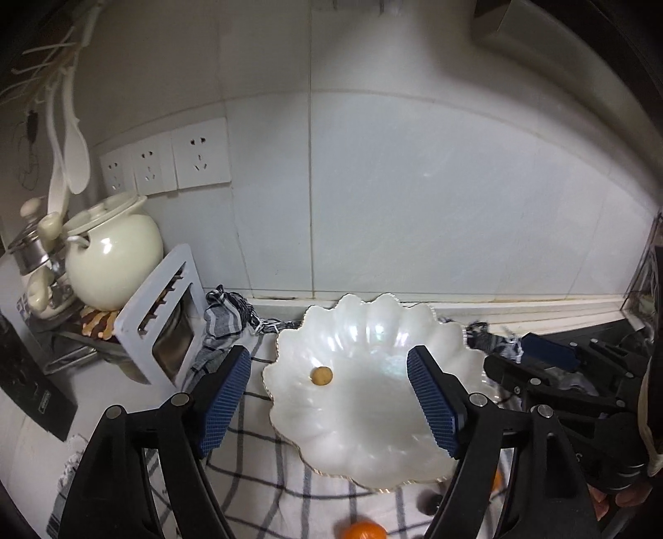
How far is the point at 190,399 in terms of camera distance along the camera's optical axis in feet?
0.237

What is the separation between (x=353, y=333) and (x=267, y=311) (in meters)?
0.146

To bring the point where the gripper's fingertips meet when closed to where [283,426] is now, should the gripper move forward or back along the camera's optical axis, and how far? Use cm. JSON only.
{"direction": "forward", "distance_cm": 9.6}

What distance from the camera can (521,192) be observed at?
0.289 meters

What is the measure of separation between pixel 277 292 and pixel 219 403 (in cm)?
34.1

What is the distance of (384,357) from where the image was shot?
0.365 m

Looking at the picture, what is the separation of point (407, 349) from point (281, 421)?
0.222m

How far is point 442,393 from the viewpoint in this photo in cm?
7.7

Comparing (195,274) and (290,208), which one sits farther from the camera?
(195,274)

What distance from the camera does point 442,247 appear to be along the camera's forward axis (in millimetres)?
355

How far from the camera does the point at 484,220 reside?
323mm

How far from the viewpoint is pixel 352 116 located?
0.840 feet

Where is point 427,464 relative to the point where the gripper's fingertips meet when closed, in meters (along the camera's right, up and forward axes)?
(0.103, -0.155, 0.069)

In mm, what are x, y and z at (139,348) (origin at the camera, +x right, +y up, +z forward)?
(-206, -72, 215)

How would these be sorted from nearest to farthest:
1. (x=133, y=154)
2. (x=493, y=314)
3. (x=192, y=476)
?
(x=192, y=476)
(x=133, y=154)
(x=493, y=314)

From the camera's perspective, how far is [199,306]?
1.232ft

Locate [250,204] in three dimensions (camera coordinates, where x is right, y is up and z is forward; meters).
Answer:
(-0.107, 0.105, 0.325)

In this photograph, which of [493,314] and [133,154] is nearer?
[133,154]

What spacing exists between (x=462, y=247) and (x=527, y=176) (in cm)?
16.3

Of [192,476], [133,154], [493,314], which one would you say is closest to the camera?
[192,476]

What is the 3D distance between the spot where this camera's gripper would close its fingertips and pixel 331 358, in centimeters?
23.4

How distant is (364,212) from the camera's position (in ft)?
1.082

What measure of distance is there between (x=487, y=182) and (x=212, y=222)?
1.315 ft

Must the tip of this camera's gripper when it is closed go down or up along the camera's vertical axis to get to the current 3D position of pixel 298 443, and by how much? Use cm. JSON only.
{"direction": "down", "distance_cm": 12.5}

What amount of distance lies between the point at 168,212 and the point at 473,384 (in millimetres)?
503

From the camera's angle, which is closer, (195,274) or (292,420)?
(292,420)

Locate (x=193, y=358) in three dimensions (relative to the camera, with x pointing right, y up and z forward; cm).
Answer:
(-20.1, -11.3, 33.0)
